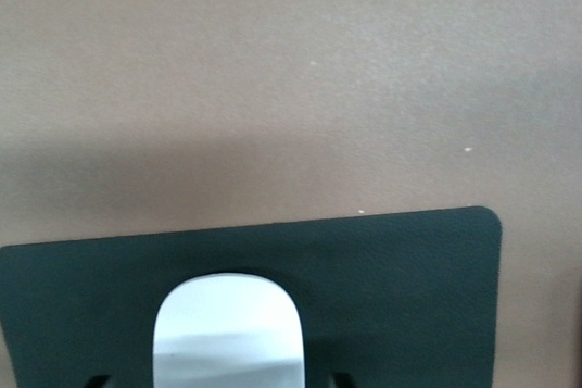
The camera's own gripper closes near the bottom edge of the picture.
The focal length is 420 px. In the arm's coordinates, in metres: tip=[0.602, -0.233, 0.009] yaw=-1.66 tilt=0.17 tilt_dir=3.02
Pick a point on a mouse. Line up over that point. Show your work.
Mouse: at (228, 345)
Spot straight below the gripper: (223, 386)
Error right in the picture ~ 0.002 m
Error up in the picture ~ 0.019 m
Picture right, in the arm's axes = (cos(yaw), sin(yaw)) = (cos(-1.66), sin(-1.66)) = (-0.089, -0.996)
Picture up, in the arm's axes = (-sin(yaw), cos(yaw)) = (0.996, -0.089)
Move = error right * picture right + error up * picture up = 0.002 * (-0.089, -0.996) + 0.019 * (0.996, -0.089) = (0.019, -0.004) m
Goal = tip + move = (0.602, -0.233) + (0.019, -0.004) = (0.621, -0.237) m
Distance to move = sqrt(0.019**2 + (-0.004)**2) = 0.019 m
Lined up before moving (within 0.02 m)? 0.019 < 0.02, so yes
